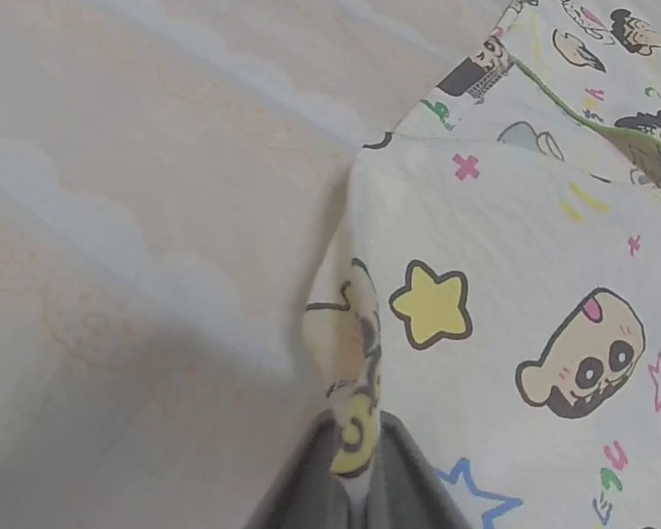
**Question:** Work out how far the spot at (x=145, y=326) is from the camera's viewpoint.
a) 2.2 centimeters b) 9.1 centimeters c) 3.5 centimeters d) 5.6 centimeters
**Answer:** b

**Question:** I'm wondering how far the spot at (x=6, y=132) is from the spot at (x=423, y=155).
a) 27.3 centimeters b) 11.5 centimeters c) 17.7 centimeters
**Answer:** b

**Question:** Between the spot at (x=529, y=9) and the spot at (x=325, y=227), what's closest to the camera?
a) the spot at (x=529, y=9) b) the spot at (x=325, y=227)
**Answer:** b

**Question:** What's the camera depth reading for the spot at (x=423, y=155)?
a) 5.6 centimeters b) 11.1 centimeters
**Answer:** b

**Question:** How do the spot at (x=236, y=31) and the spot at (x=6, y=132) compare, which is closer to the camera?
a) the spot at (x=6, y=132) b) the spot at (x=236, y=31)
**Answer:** a

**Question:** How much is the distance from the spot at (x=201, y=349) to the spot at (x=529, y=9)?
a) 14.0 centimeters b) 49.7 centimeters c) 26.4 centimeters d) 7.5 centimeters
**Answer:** c

